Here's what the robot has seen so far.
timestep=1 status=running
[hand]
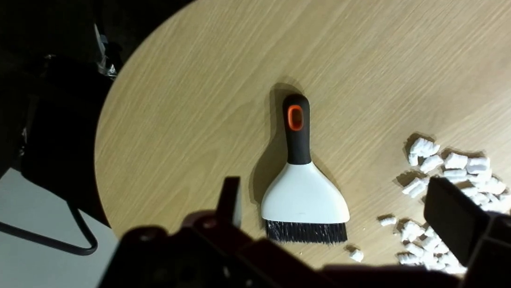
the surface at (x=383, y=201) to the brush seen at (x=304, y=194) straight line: 13 cm
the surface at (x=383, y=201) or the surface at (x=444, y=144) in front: The surface at (x=444, y=144)
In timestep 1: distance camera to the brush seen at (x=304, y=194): 53 cm
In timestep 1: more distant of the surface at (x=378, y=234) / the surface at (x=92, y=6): The surface at (x=92, y=6)
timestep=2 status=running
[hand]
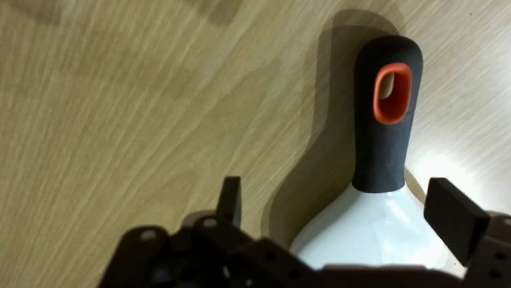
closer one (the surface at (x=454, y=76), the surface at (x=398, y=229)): The surface at (x=454, y=76)
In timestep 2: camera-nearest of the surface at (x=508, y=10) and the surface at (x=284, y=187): The surface at (x=508, y=10)
